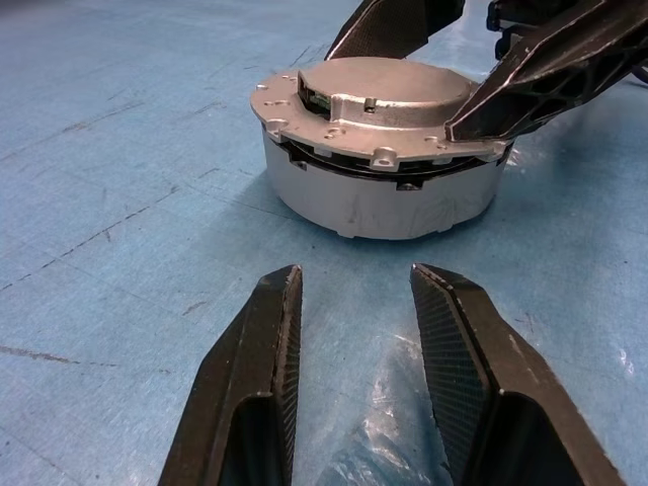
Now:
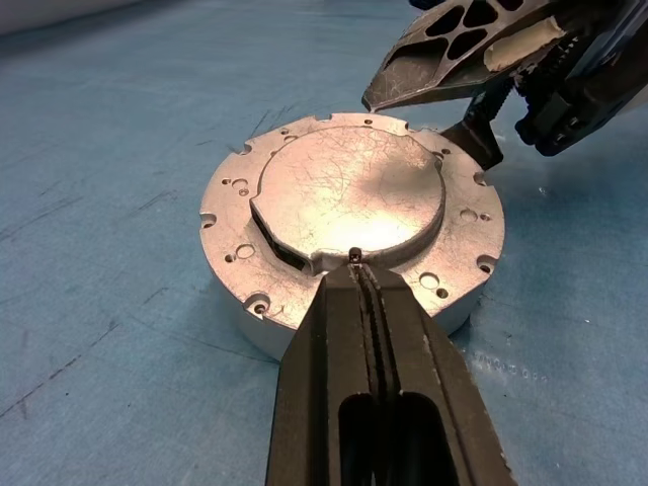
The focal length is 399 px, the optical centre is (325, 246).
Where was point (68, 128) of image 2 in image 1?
[129, 50]
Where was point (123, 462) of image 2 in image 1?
[184, 271]
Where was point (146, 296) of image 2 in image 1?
[200, 172]
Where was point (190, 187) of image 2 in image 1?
[238, 100]
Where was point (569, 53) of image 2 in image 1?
out of view
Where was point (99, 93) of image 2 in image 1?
[155, 25]
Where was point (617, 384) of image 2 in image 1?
[587, 255]
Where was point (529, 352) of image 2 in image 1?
[517, 231]
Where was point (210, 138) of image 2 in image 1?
[255, 65]
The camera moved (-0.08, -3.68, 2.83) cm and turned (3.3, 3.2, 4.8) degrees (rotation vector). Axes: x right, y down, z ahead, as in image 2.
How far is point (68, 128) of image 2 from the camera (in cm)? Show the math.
Match in image 1: (129, 50)
Lens distortion: small
Corrected for the turn = (129, 50) rotated by (-3.3, -3.2, -4.8) degrees = (91, 90)
Disparity in y = 90 - 128 = -38 px
Pixels from centre = 90 - 246 = -156 px
Depth = (focal length * move down - pixels from centre * move ahead) / disparity = (399 * (-3.68) - (-156) * 2.83) / (-38) = (-1468.32 - (-441.48)) / (-38) = -1026.84 / (-38) = 27.0 cm
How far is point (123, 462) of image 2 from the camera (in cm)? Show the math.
Match in image 1: (184, 271)
Lens distortion: small
Corrected for the turn = (184, 271) rotated by (-3.3, -3.2, -4.8) degrees = (161, 308)
Disparity in y = 308 - 462 = -154 px
Pixels from centre = 308 - 246 = 62 px
Depth = (focal length * move down - pixels from centre * move ahead) / disparity = (399 * (-3.68) - 62 * 2.83) / (-154) = (-1468.32 - 175.46) / (-154) = -1643.78 / (-154) = 10.7 cm
